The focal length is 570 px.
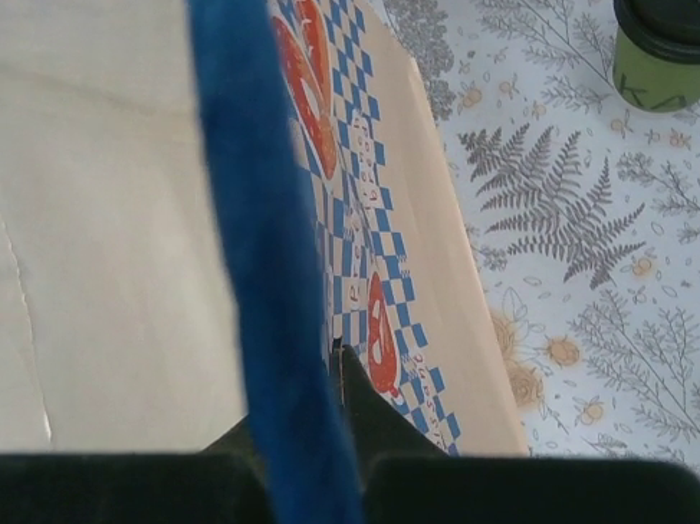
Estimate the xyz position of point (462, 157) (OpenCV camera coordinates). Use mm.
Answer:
(88, -83, 453)

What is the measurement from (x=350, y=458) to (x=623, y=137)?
1.374ft

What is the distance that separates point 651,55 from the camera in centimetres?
33.0

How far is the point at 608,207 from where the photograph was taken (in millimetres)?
416

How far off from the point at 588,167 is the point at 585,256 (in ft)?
0.222

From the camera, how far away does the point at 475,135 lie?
45.4cm

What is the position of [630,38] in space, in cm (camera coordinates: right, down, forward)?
(16.2, -12.9, 33.3)

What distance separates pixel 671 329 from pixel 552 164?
14.5 centimetres

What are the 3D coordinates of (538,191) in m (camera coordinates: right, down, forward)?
(0.142, -0.053, 0.432)

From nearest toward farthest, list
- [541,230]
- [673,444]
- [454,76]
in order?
[673,444] → [541,230] → [454,76]

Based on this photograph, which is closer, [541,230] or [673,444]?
[673,444]

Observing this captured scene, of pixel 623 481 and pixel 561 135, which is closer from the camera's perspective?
pixel 623 481

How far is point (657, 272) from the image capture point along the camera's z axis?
399 mm

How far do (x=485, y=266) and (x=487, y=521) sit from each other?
1.353 feet

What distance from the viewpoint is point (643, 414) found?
0.383m

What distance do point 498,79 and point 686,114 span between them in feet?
0.452

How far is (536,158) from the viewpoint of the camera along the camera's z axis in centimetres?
43.7

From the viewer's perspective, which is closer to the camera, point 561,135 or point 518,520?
point 518,520

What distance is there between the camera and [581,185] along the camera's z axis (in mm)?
425

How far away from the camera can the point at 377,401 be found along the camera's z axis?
10.1cm

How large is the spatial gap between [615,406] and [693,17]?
0.802 ft

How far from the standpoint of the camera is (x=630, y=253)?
406mm

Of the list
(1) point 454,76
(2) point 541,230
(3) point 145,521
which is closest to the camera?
(3) point 145,521
